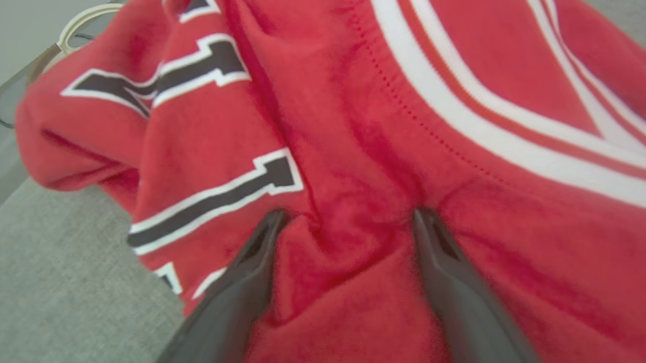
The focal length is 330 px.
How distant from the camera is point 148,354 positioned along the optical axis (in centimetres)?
9.5

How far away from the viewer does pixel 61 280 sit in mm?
109

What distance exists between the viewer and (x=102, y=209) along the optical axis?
0.12 m

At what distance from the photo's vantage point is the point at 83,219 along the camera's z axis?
0.12 metres

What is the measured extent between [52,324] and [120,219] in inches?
1.54

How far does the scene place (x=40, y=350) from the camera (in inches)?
3.97

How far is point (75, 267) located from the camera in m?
0.11

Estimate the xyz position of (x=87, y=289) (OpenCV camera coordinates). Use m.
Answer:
(-0.077, 0.036, 0.106)

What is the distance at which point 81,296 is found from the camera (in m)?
0.11

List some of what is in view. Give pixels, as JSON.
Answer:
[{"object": "single red-and-white garment", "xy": [385, 154]}, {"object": "crumpled red garment", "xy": [385, 89]}]

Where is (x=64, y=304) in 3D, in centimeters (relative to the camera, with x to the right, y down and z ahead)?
(-8.5, 4.1, 10.6)

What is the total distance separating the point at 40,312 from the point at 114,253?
1.21 inches

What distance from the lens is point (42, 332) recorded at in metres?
0.10
